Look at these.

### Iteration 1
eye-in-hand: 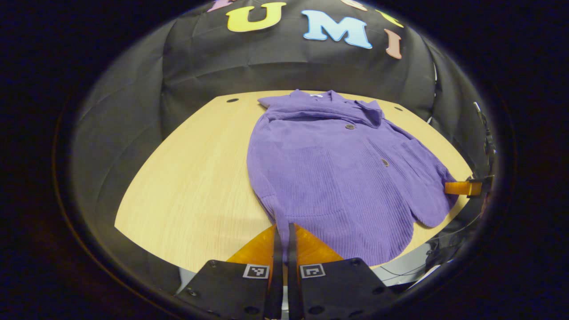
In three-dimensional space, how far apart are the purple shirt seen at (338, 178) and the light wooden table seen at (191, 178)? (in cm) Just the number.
25.4
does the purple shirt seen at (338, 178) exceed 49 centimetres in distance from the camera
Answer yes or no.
no
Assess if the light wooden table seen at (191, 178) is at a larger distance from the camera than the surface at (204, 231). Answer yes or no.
yes

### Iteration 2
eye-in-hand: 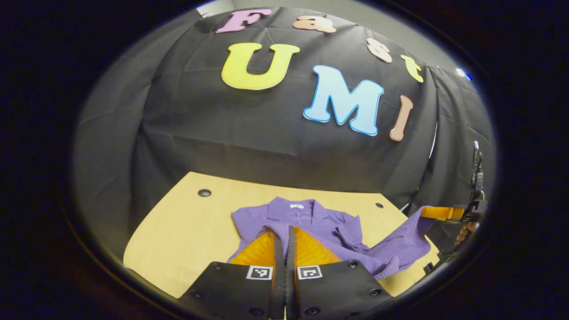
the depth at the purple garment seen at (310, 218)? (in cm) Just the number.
48.6
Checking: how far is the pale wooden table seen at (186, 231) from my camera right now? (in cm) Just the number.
29.5

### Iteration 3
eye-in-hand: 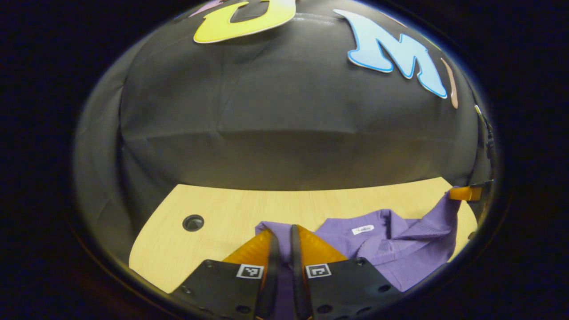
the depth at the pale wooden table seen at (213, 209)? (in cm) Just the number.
29.5
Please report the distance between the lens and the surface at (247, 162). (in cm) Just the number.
34.6
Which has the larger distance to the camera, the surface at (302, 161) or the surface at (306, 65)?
surface at (302, 161)
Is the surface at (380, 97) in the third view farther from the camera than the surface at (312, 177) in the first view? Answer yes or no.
yes
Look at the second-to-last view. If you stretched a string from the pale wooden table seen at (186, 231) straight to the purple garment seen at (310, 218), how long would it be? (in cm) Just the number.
42.9
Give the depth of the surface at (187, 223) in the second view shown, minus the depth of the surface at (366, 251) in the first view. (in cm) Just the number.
21.1
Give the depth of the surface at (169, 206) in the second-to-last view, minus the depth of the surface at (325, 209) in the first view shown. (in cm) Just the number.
18.9
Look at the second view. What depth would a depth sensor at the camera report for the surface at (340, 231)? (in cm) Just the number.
37.9
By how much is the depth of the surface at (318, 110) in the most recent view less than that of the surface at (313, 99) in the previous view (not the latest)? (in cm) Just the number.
28.7
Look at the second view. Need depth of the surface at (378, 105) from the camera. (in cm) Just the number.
57.6
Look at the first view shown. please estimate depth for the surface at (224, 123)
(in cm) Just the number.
38.7
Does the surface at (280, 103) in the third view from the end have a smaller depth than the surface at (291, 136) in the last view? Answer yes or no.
no
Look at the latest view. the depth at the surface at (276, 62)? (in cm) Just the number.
22.9
